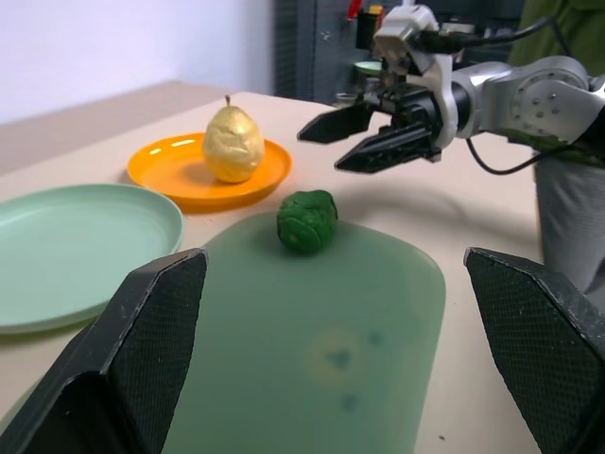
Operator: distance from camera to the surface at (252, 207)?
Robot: 40.2 cm
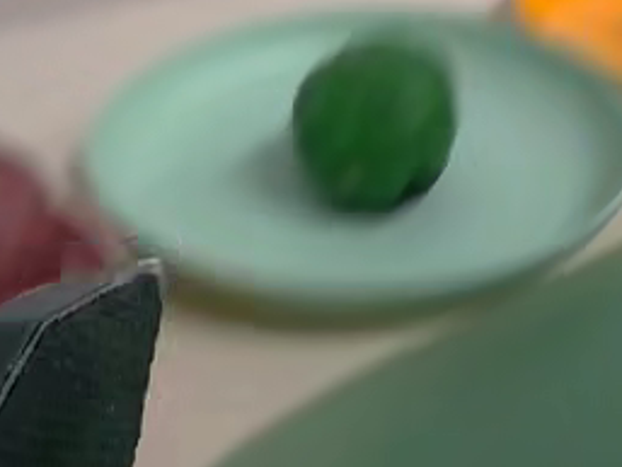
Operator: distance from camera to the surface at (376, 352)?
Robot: 26.3 cm
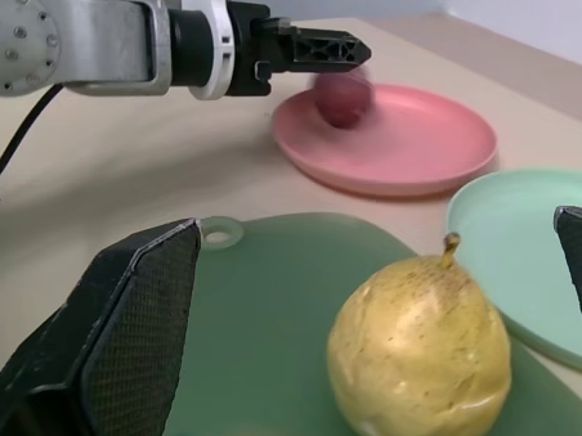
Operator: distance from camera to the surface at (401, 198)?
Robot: 37.1 cm
